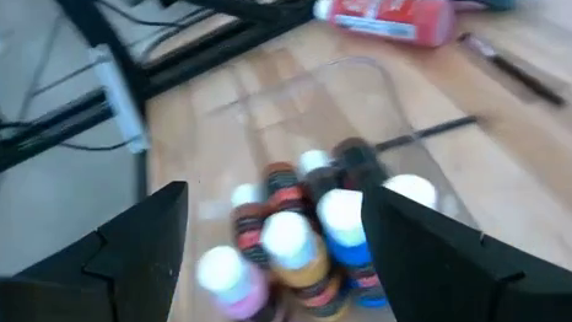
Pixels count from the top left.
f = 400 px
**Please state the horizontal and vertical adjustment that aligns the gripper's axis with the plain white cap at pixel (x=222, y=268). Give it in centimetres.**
Left by 2.0 cm, then down by 9.6 cm.

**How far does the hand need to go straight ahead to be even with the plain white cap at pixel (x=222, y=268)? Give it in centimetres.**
8.8 cm.

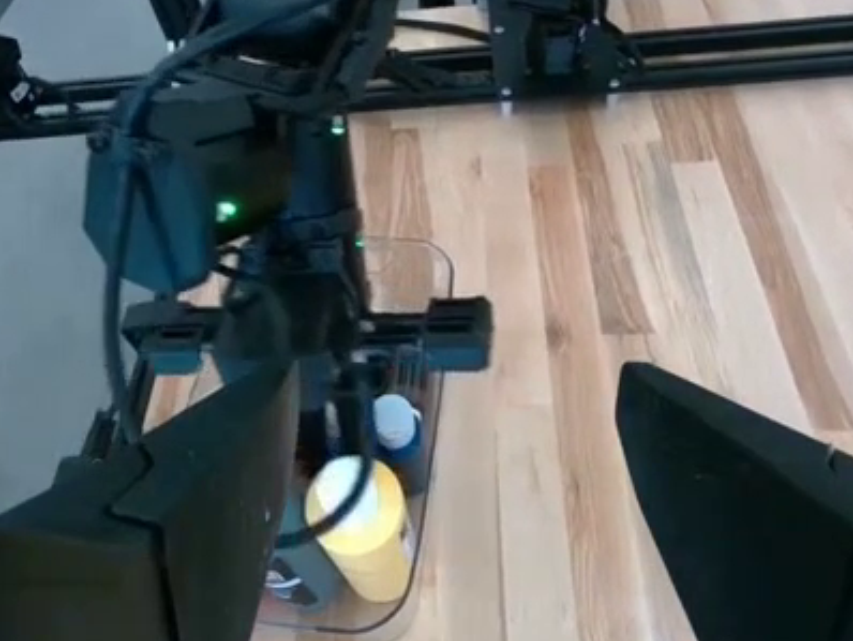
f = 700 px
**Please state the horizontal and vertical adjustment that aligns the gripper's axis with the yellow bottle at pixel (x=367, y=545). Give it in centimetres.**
Left by 2.5 cm, then down by 19.5 cm.

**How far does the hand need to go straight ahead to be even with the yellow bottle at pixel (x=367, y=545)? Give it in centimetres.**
17.9 cm.

